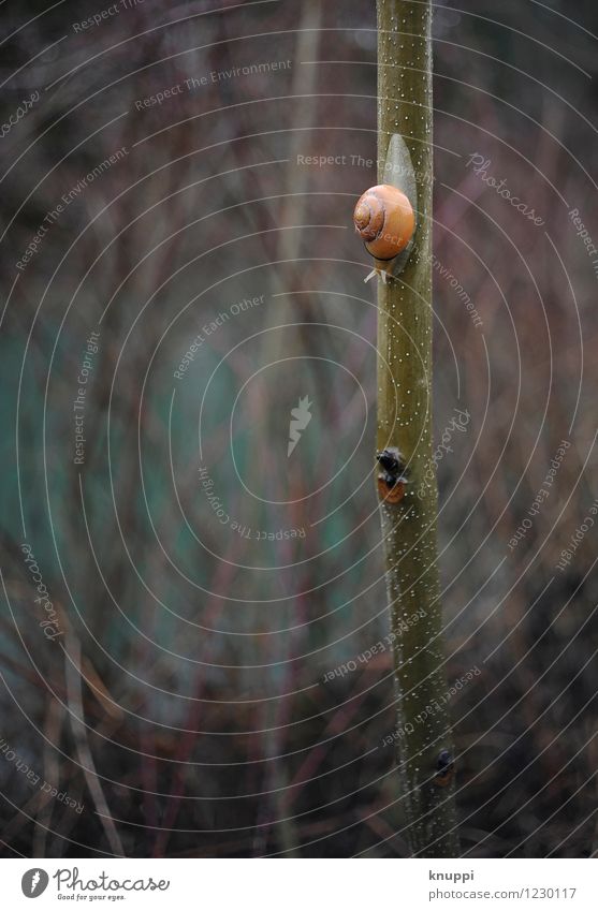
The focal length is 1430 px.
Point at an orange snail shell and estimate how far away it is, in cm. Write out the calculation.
Location: (384, 221)
Opposite edges: (380, 184), (388, 259)
Size in the image = √((388 - 380)² + (259 - 184)²) = 75 px
True size ≈ 2.0 cm
Depth = focal length × true size / size in the image = 1430 × 2.0 / 75 = 38.1 cm
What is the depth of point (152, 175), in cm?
48.9
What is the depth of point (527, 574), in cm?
48.5
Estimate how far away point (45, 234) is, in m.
0.494
